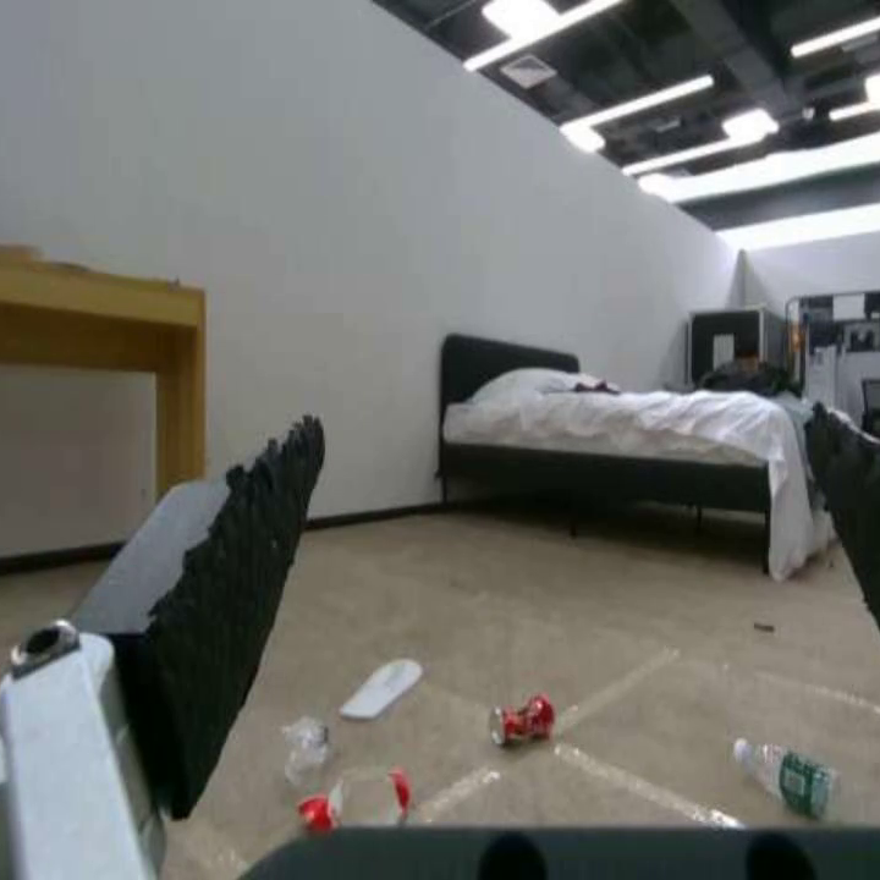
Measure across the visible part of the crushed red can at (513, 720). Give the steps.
Real size ≈ 12.6 cm
Edge pixels: (488, 725), (553, 714)
Size in pixels = √((553 − 488)² + (725 − 714)²) = 66 px
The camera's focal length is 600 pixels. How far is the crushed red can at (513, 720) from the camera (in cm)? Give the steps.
Depth = focal length × real size ÷ size in pixels = 600 × 12.6 ÷ 66 = 114.5 cm
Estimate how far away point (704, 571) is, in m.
2.373
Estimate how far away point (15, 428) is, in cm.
207.6
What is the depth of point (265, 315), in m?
2.727
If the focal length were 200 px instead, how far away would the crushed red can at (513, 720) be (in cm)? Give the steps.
Depth = focal length × real size ÷ size in pixels = 200 × 12.6 ÷ 66 = 38.2 cm
